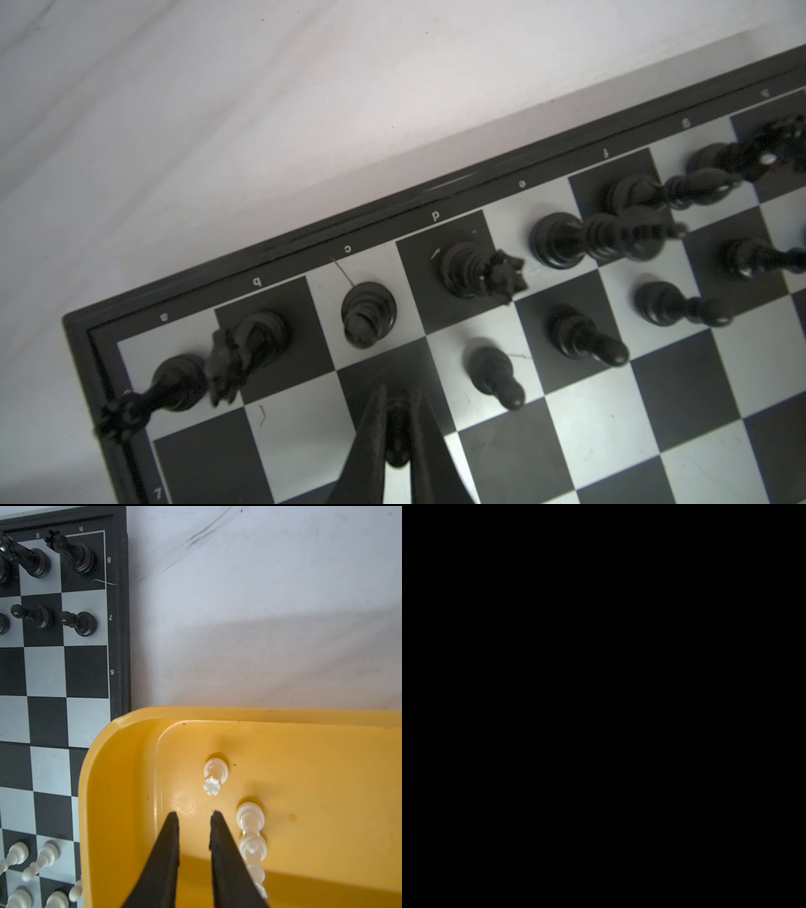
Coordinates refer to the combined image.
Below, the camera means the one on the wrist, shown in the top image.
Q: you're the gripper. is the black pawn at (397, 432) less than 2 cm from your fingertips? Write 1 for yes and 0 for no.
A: 1
